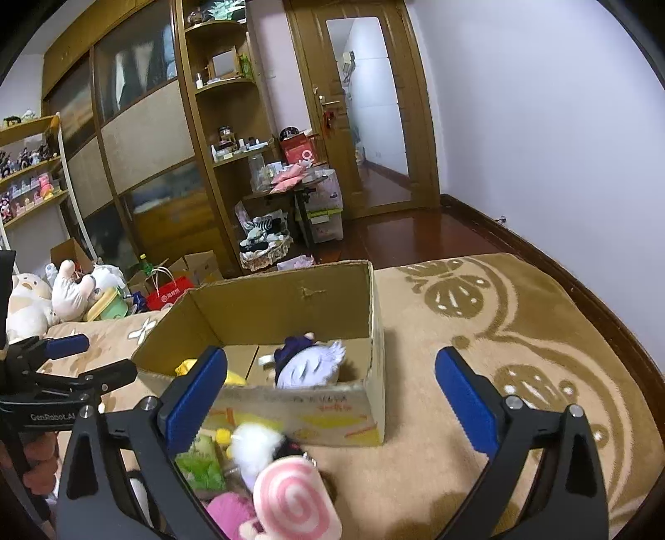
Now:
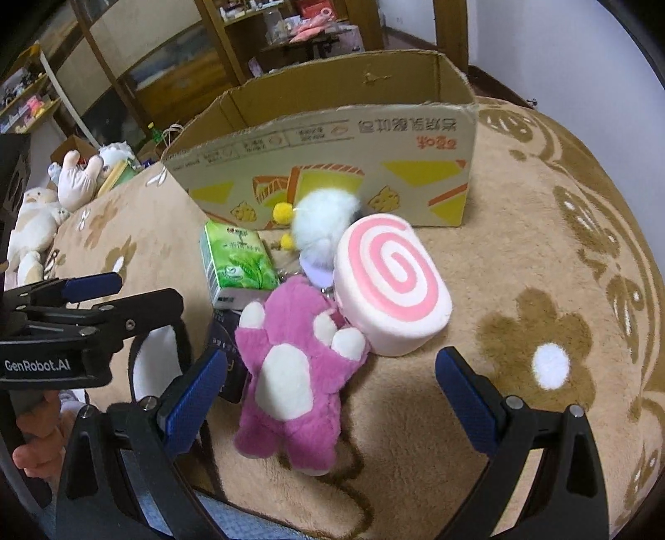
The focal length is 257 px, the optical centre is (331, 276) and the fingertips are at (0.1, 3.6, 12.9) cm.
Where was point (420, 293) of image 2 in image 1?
[312, 525]
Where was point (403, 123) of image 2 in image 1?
[299, 399]
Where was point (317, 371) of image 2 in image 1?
out of view
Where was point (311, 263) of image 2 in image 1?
[245, 476]
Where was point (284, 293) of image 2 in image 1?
[219, 506]
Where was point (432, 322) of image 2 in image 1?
out of view
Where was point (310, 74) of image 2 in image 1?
[255, 286]
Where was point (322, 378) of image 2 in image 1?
out of view
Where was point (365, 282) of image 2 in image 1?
[270, 513]
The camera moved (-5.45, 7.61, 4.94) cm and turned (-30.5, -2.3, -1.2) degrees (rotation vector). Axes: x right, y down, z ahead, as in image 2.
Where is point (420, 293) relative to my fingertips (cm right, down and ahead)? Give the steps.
In image 1: (312, 525)
Lens distortion: too large to triangulate
Depth ~ 12.5 cm
Right of the camera ~ 4.5 cm
Down from the camera ~ 0.9 cm
Offset = (right, down, depth) - fingertips = (4.5, 0.9, 12.5) - (0.1, 3.6, 12.9) = (4.4, -2.7, -0.4) cm
Is that point where the fingertips would close? no
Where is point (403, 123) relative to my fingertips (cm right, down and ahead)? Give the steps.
In image 1: (299, 399)
Lens distortion: too large to triangulate
Depth ~ 12.1 cm
Right of the camera ~ 4.0 cm
Down from the camera ~ -8.5 cm
Offset = (right, down, depth) - fingertips = (4.0, -8.5, 12.1) - (0.1, 3.6, 12.9) = (3.9, -12.1, -0.8) cm
Is that point where the fingertips would close? no
